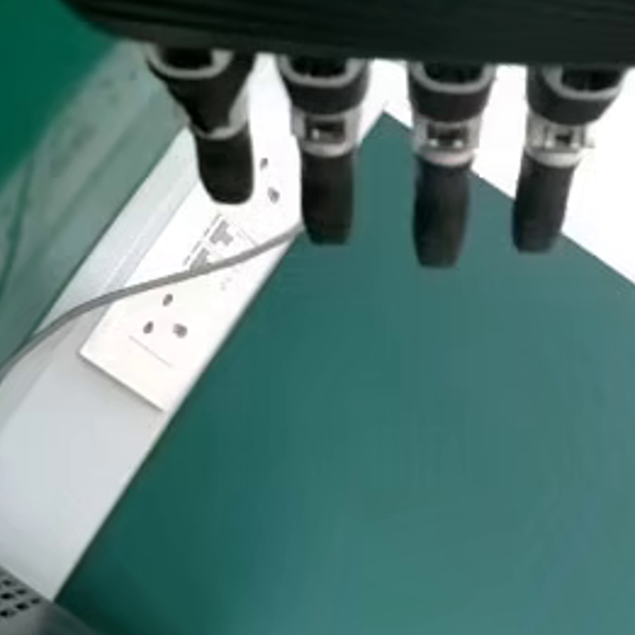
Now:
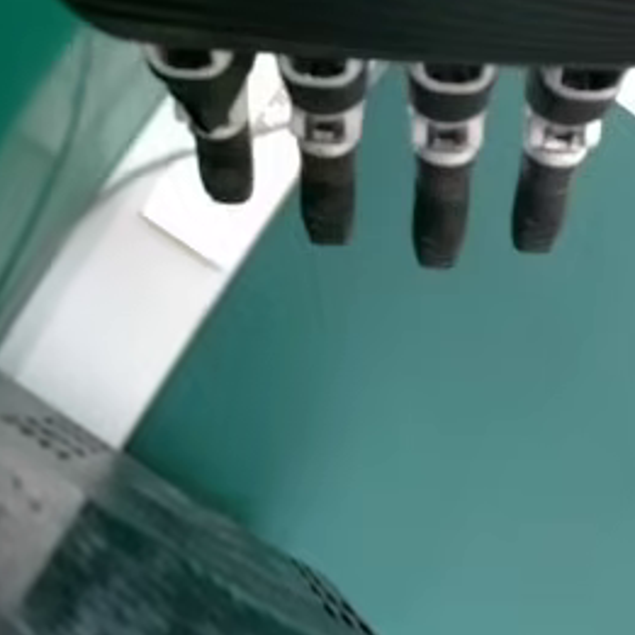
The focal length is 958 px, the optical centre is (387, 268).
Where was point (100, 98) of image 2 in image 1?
[38, 235]
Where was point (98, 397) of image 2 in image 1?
[27, 551]
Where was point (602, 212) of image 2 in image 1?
[553, 352]
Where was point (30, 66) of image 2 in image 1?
out of view
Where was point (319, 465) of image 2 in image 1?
[263, 615]
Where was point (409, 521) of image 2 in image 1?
out of view
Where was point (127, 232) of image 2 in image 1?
[64, 373]
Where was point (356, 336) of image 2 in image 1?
[300, 482]
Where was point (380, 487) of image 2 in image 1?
out of view
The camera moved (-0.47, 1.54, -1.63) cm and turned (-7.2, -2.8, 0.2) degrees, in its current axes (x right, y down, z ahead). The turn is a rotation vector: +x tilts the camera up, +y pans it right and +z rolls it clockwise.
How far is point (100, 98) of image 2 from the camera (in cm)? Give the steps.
Match in image 1: (38, 235)
Lens distortion: too large to triangulate
Depth ≈ 48.6 cm
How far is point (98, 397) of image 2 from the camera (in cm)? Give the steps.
Match in image 1: (27, 551)
Lens distortion: too large to triangulate
Depth ≈ 59.3 cm
